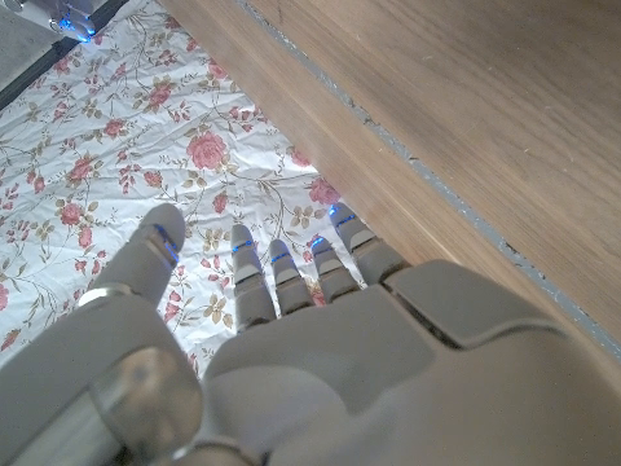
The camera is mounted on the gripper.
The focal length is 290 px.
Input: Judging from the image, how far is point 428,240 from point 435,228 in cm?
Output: about 4.1 cm
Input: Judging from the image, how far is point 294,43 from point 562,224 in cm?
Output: about 28.9 cm
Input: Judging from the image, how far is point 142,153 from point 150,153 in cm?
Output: about 1.9 cm
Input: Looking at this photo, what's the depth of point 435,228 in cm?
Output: about 34.9 cm
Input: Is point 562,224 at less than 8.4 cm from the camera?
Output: no
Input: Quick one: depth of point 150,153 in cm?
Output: about 62.9 cm
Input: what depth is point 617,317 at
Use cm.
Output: about 22.4 cm
